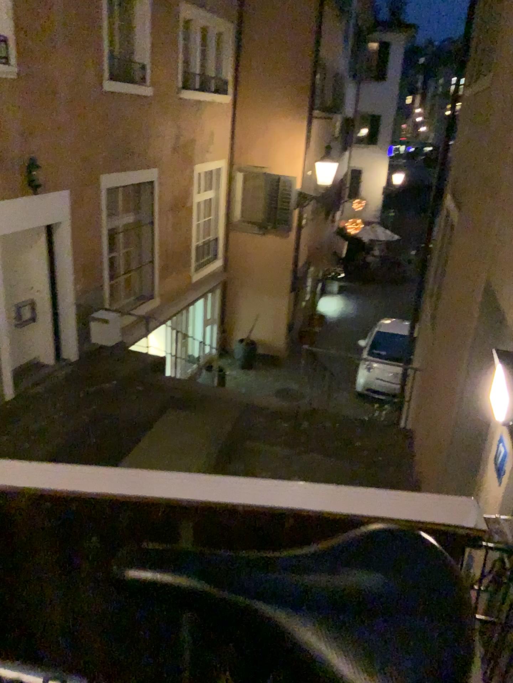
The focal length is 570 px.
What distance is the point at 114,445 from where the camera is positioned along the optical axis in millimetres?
4551

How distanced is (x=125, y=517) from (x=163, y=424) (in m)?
4.32

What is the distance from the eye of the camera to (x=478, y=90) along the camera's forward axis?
4195 mm

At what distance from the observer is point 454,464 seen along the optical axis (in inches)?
154

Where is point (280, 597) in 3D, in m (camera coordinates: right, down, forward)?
(0.02, 0.19, 0.41)

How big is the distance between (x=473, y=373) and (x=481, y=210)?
106cm

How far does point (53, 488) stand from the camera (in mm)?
714

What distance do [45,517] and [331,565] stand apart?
484mm

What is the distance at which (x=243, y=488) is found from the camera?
0.72 metres

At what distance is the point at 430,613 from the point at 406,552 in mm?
53

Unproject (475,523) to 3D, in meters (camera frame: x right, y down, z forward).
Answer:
(0.28, 0.24, 0.71)

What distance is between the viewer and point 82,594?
0.84m

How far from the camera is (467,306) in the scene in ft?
12.1

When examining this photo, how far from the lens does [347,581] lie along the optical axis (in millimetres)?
418

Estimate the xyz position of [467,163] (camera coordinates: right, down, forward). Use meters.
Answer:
(1.57, -1.27, 4.20)

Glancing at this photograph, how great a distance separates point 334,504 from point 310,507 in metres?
0.03

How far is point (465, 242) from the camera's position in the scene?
400cm
